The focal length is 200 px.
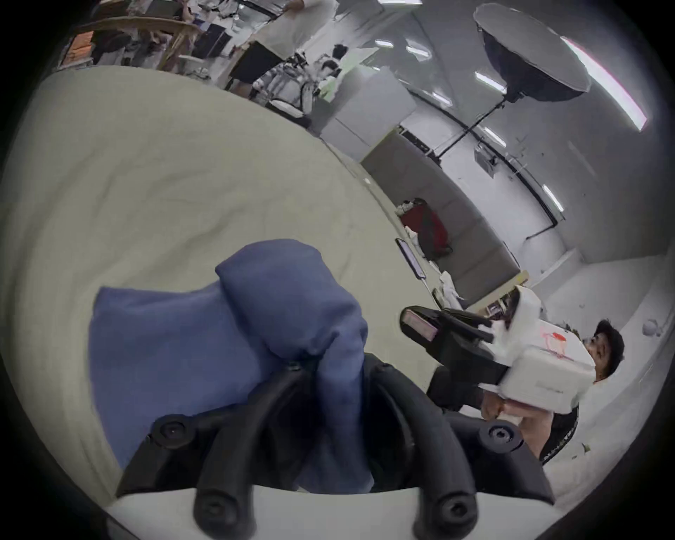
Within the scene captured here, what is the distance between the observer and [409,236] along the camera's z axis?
0.848 metres

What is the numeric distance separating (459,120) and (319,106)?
554.8cm

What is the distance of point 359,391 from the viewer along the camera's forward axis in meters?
0.079

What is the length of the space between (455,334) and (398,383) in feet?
0.416

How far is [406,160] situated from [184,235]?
119.7cm

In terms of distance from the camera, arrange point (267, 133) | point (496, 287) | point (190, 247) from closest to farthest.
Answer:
point (190, 247) < point (267, 133) < point (496, 287)

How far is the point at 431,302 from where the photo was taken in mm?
559

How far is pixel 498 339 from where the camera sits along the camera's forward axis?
0.141 metres

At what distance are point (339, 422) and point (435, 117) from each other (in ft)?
28.022

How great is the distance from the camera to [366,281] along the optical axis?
1.138ft

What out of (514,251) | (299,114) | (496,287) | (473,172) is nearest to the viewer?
(496,287)

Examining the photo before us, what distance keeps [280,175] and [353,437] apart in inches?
16.23

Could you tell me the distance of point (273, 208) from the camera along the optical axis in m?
0.280

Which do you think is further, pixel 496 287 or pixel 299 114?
pixel 299 114

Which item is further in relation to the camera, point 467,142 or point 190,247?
point 467,142

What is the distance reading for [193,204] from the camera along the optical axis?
0.584 ft

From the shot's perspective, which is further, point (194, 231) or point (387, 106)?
point (387, 106)

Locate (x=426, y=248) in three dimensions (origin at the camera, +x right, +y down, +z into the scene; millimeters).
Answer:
(388, -99, 829)

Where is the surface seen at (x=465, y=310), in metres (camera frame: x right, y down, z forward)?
(0.629, 0.197, 0.849)

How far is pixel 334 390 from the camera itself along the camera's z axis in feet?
0.255

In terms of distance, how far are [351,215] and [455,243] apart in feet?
2.176

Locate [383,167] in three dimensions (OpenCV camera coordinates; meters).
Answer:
(0.282, -0.643, 1.123)

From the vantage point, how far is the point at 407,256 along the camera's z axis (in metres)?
0.629
